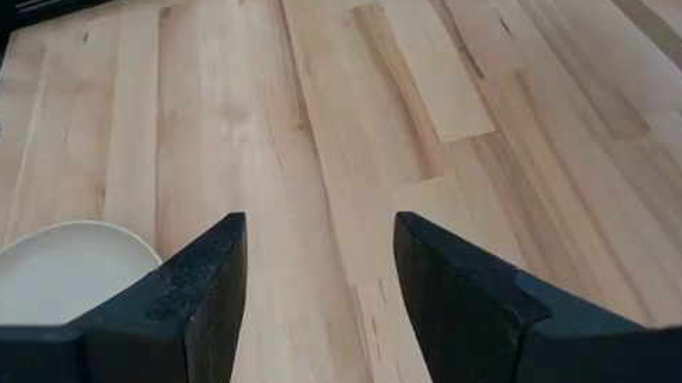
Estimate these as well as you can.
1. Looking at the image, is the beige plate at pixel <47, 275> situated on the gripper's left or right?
Left
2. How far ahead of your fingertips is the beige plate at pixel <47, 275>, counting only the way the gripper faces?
Around 20 centimetres
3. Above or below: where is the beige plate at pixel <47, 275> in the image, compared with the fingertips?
Below
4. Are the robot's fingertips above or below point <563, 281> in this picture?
Above
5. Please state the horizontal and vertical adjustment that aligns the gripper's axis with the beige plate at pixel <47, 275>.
20 centimetres left, then 16 centimetres down
